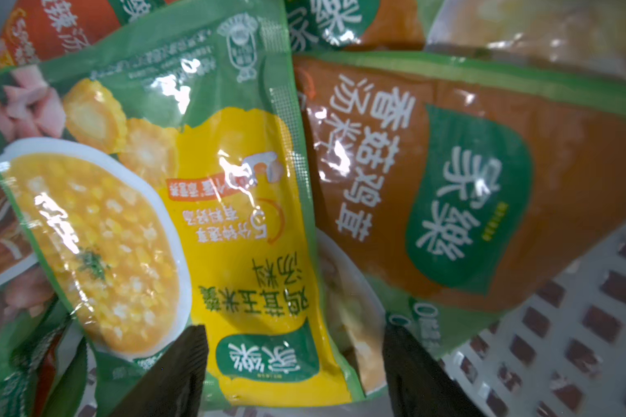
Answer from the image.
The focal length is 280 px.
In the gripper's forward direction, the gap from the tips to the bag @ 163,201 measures 2.0 cm.
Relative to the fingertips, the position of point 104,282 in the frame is higher.
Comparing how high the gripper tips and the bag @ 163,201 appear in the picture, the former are lower.
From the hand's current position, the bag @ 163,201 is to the left.
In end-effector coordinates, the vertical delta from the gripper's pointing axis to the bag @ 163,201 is 4.0 cm up.
